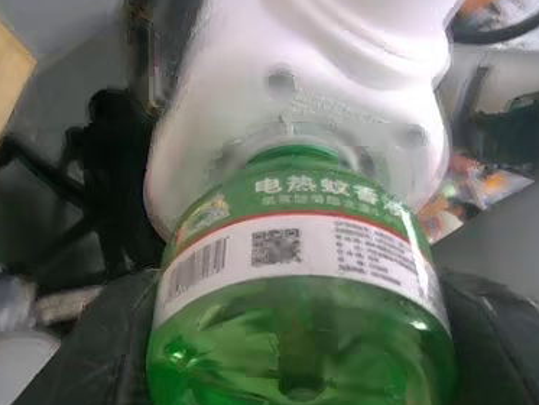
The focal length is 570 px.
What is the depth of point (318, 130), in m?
0.095
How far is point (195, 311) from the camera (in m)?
0.070
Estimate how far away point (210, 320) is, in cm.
6.9
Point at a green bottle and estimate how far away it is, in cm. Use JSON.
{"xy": [301, 311], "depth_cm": 6.7}
